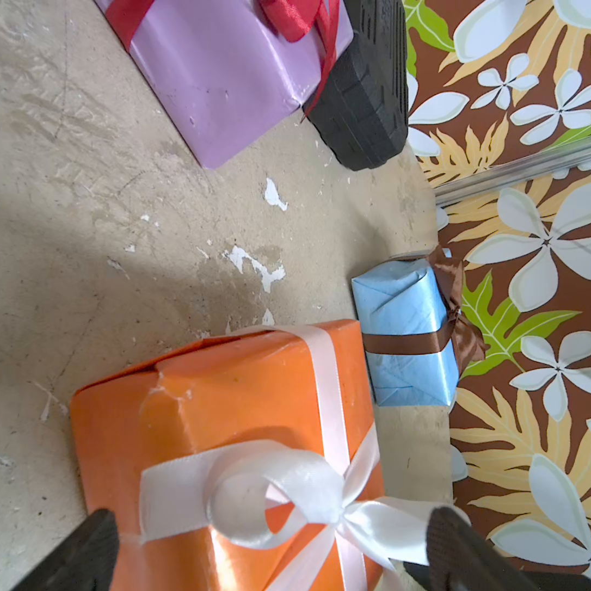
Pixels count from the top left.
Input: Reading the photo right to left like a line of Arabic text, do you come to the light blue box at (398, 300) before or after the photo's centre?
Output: before
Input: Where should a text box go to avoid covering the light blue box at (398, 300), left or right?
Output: left
